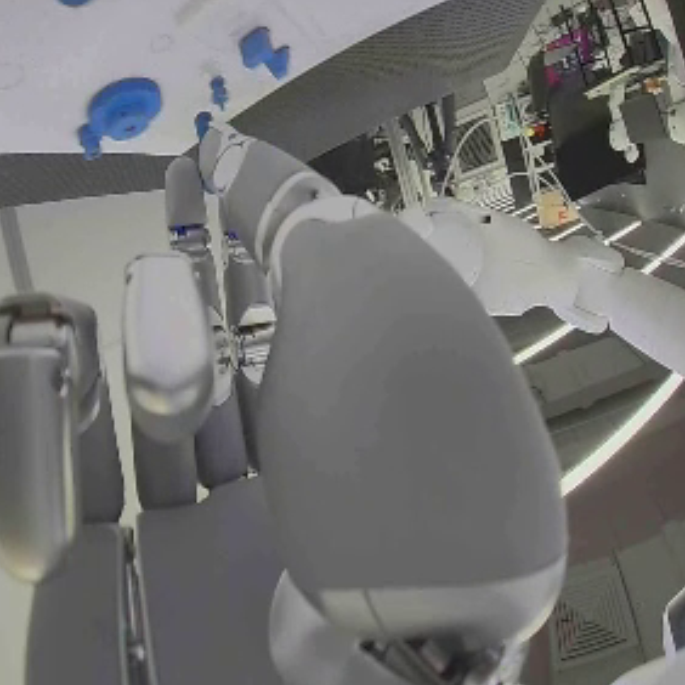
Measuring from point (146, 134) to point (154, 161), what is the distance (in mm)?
98

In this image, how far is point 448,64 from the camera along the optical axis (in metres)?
0.409

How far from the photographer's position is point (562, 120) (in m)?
2.085

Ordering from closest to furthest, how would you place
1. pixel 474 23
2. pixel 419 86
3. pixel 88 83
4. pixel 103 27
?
1. pixel 103 27
2. pixel 88 83
3. pixel 474 23
4. pixel 419 86

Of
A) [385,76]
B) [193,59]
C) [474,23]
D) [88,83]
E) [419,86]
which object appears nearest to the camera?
[88,83]

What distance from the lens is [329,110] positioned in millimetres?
442

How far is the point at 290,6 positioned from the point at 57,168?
0.275 m

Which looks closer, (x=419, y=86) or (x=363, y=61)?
(x=363, y=61)

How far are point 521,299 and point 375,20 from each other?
30.9cm

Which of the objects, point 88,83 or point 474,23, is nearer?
point 88,83

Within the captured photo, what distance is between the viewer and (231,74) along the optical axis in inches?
8.99

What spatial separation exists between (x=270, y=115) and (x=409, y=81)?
227 mm

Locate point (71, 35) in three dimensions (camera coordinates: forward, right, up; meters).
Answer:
(0.106, -0.150, 0.133)

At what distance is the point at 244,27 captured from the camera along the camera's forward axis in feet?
0.578

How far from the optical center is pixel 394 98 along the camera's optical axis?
0.492 meters

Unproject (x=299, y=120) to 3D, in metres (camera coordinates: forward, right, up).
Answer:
(0.430, -0.059, 0.260)

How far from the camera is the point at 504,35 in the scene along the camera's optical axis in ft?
1.152

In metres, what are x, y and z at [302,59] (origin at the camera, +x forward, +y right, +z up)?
(0.253, -0.033, 0.208)

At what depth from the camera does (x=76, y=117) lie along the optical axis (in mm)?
176

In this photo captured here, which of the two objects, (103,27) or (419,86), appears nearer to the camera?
(103,27)

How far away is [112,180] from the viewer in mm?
345

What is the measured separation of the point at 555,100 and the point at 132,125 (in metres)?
2.933

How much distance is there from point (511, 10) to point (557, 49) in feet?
6.638
